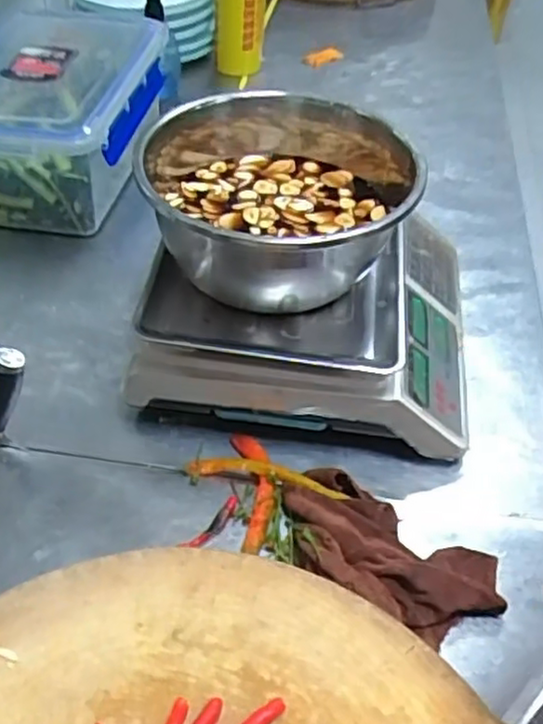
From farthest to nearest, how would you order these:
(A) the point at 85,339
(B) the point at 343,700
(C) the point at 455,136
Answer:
1. (C) the point at 455,136
2. (A) the point at 85,339
3. (B) the point at 343,700

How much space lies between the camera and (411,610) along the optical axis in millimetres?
526

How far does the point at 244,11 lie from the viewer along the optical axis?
51.80 inches

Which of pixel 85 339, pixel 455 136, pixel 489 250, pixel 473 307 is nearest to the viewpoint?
pixel 85 339

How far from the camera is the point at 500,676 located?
0.51 m

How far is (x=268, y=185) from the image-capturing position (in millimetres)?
719

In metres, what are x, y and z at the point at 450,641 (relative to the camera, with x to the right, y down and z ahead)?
(0.141, 0.221, 0.531)

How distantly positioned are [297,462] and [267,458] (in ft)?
0.11

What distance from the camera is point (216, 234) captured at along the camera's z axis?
0.55 meters

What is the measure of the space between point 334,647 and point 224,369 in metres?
0.29

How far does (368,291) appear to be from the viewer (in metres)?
0.68

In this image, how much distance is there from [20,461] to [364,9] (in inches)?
57.37

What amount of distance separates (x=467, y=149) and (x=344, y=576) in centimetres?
86.3

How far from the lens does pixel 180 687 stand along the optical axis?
15.57 inches

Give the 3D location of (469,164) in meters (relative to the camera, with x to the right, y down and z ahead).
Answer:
(0.306, -0.304, 1.154)

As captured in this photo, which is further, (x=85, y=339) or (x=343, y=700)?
(x=85, y=339)

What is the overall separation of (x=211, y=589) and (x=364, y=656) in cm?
10.6

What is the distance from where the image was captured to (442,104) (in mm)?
1314

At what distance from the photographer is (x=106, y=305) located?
83.5 centimetres

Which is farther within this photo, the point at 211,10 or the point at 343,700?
the point at 211,10

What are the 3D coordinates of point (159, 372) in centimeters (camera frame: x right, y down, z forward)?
(-10.5, 1.1, 63.2)

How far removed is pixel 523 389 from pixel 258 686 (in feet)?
1.61
